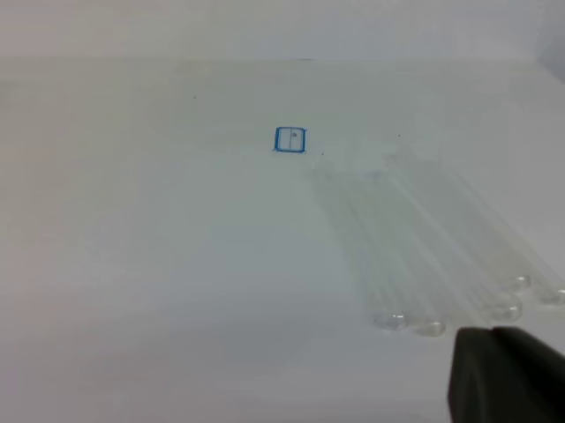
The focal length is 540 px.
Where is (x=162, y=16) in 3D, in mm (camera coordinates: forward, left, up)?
(516, 105, 201)

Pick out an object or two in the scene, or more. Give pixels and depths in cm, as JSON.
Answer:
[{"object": "desk", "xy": [159, 264], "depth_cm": 32.5}]

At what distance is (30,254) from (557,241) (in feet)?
1.12

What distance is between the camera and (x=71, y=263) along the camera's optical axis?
32.0cm

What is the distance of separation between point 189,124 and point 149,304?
0.20 m

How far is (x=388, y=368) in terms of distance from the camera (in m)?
0.28

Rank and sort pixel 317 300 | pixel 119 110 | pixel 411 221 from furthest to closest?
pixel 119 110, pixel 411 221, pixel 317 300

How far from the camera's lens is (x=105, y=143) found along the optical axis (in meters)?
0.42

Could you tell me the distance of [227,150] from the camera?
1.395ft

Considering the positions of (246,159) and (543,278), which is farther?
(246,159)

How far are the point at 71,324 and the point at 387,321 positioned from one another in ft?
0.56

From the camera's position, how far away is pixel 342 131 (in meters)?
0.46

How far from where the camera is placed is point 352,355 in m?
0.28

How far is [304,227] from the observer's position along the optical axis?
36.1 cm

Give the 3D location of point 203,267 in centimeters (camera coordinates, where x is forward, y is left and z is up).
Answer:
(32.6, 4.2, -2.4)

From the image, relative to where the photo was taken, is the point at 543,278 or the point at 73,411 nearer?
the point at 73,411

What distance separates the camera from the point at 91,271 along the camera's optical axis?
1.037 feet

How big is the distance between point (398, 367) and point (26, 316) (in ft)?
0.65
